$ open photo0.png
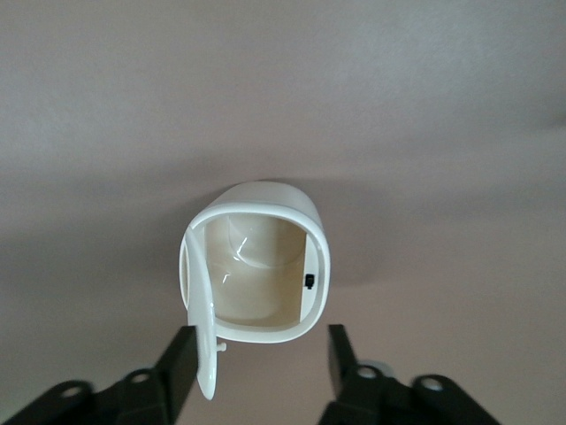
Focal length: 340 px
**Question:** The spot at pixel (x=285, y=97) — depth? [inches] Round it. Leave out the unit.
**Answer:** 15

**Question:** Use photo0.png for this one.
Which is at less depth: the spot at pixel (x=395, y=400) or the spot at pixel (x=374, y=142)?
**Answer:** spot at pixel (x=395, y=400)

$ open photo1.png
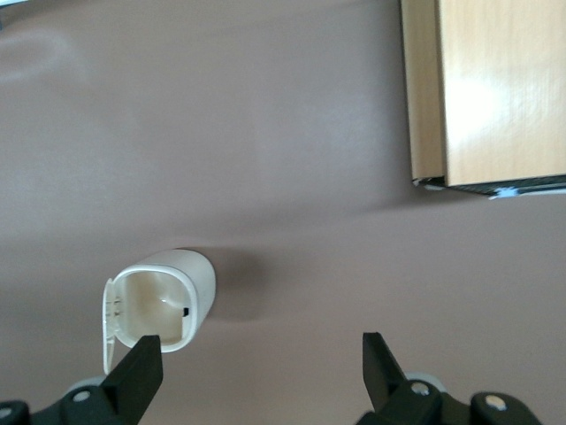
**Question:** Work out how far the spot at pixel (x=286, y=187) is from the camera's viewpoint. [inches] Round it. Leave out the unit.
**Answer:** 23

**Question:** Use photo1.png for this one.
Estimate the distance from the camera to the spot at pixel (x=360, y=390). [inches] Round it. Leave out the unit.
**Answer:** 25

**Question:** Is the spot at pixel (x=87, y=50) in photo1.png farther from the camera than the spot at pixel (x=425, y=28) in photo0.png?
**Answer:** yes

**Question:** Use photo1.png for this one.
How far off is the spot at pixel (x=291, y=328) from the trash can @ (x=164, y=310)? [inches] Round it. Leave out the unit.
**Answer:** 9

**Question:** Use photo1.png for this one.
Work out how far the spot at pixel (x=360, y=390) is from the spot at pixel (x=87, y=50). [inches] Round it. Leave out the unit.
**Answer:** 31

